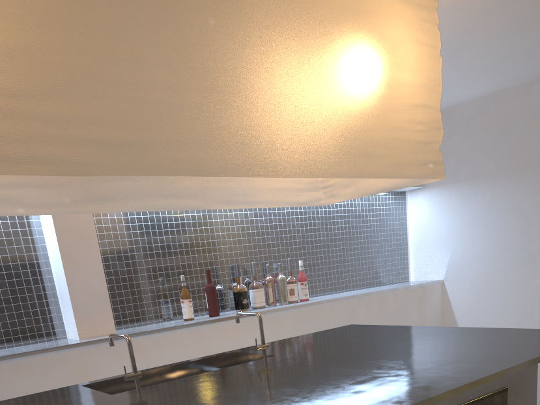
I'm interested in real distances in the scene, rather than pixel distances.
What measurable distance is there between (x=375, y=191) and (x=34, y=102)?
37.8 inches

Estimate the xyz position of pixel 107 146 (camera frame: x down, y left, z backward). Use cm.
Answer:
(-7, 24, -91)

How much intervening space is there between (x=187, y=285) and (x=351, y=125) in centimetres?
120

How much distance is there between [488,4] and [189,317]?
1.34 m

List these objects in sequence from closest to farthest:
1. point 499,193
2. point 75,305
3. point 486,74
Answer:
point 75,305
point 486,74
point 499,193

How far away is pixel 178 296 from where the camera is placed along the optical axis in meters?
2.21

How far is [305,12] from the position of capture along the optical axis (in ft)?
3.94

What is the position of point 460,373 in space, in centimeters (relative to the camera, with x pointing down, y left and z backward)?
(29, -34, -93)

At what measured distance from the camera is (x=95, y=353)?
1.75 m

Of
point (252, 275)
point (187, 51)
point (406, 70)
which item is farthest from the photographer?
point (252, 275)

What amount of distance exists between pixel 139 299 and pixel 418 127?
1.22 m

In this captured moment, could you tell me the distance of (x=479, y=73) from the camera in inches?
97.3

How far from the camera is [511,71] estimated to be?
2501mm

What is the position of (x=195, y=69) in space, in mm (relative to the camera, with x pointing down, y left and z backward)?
(-195, 119, -1036)

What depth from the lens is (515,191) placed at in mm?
2655

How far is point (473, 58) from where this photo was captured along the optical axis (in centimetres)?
228

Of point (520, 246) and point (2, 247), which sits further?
point (520, 246)

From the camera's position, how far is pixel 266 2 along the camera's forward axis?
1.15 m

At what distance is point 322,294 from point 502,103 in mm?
1151

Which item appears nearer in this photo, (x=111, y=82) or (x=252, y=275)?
(x=111, y=82)

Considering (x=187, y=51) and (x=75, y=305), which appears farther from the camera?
(x=75, y=305)

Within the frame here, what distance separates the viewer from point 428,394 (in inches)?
31.6

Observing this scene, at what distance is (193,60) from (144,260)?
1243 millimetres
